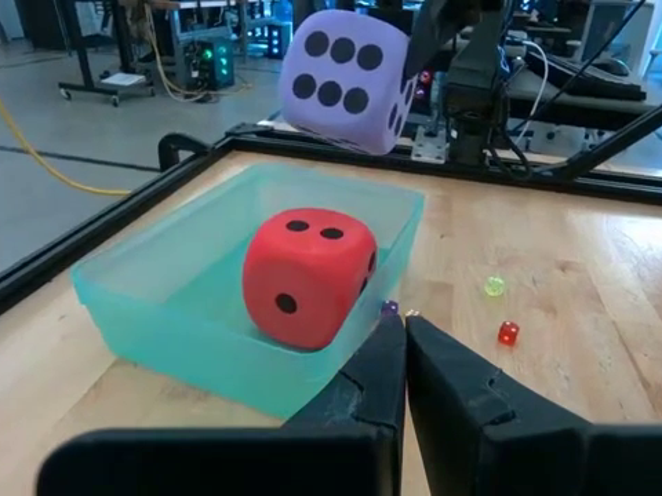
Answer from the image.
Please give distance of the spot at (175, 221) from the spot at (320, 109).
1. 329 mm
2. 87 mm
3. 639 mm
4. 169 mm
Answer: 4
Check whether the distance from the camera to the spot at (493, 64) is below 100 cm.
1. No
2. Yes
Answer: 2
